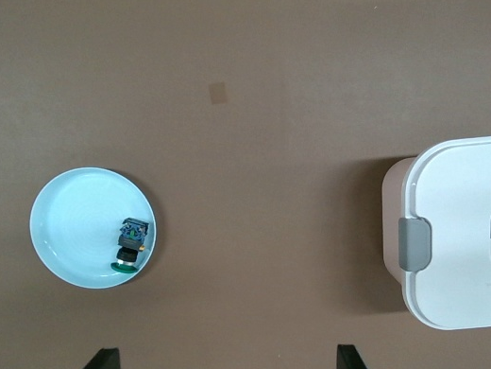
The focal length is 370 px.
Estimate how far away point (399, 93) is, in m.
0.562
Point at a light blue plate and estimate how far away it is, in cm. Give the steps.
Pixel: (79, 210)
Edges: (30, 228), (155, 228)
Size in the image = 155 - 30 = 125 px
Physical size: about 18.5 cm
Depth = focal length * physical size / size in the image = 370 * 18.5 / 125 = 54.8 cm
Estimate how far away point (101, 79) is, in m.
0.535
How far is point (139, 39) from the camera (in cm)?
52.9
